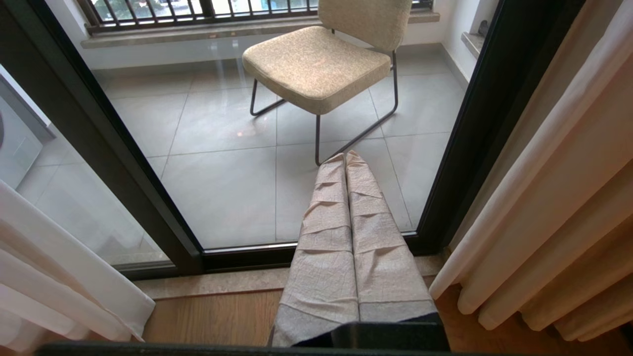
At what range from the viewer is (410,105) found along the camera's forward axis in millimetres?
1568

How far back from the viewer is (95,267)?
81.5 centimetres

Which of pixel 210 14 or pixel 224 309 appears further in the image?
pixel 210 14

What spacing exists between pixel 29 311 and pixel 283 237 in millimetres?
707

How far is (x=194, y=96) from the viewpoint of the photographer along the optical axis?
1.749 m

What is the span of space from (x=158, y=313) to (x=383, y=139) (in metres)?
1.109

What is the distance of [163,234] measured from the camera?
94.5 centimetres

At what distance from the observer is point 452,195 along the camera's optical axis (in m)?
0.931

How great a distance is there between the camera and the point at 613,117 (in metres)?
0.473

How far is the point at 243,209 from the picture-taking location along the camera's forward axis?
50.07 inches

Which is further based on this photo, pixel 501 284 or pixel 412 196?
pixel 412 196

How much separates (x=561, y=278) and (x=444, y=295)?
1.099ft

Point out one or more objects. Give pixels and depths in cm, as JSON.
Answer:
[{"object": "beige curtain", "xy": [544, 198], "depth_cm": 62.3}]

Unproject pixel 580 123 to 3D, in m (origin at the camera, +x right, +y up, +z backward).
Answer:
(0.418, 0.108, -0.514)

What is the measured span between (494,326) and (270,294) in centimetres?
70.2

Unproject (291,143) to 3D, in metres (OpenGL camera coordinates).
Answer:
(-0.131, 0.213, -1.477)

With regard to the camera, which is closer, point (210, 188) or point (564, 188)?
point (564, 188)

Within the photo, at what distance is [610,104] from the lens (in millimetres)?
468
